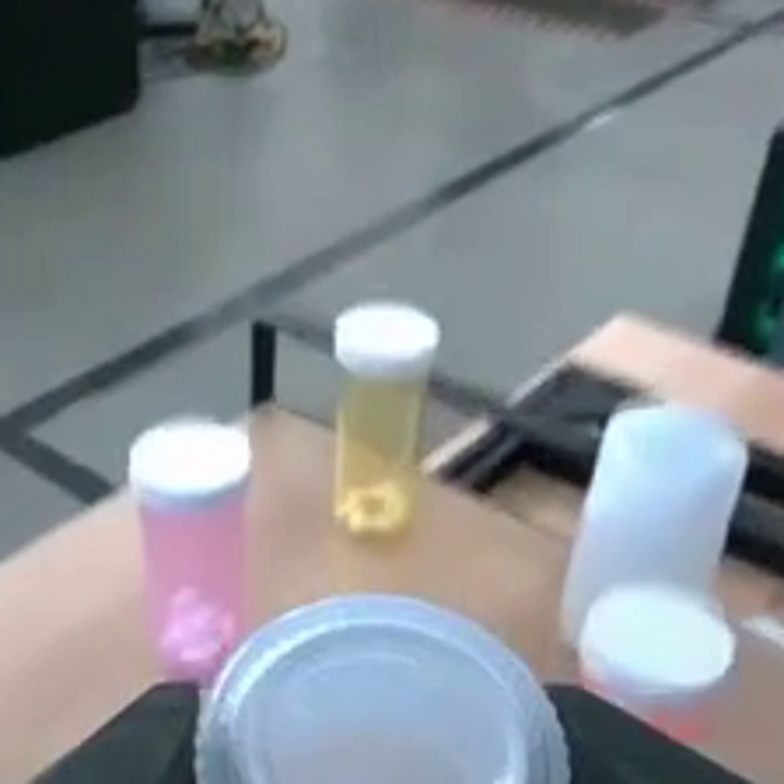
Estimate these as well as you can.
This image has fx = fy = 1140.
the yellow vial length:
6.4 centimetres
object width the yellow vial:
2.2 centimetres
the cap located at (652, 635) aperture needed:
2.7 centimetres
